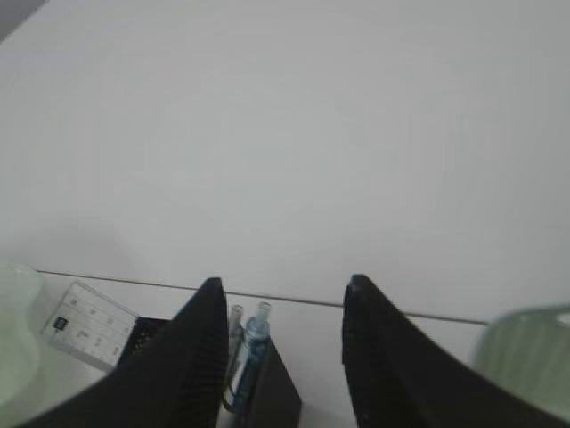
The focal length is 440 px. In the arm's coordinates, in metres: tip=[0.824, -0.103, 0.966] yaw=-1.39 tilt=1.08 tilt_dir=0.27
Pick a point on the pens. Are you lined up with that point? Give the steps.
Pens: pixel (250, 343)
Where the gripper would land if lowered straight down: (332, 422)
Offset right in the image: about -0.028 m
Offset up in the image: about 0.015 m
Image right, in the arm's axes = (cos(yaw), sin(yaw)) = (cos(-1.39), sin(-1.39)) = (0.180, -0.984)
Image up, in the arm's axes = (-sin(yaw), cos(yaw)) = (0.984, 0.180)
Move = offset right * image right + offset up * image up = -0.028 * (0.180, -0.984) + 0.015 * (0.984, 0.180) = (0.010, 0.030) m
New position = tip + move = (0.824, -0.103) + (0.010, 0.030) = (0.834, -0.073) m
Distance to move = sqrt(0.010^2 + 0.030^2) = 0.032 m
Lined up (within 0.02 m)? 0.032 >= 0.02, so no
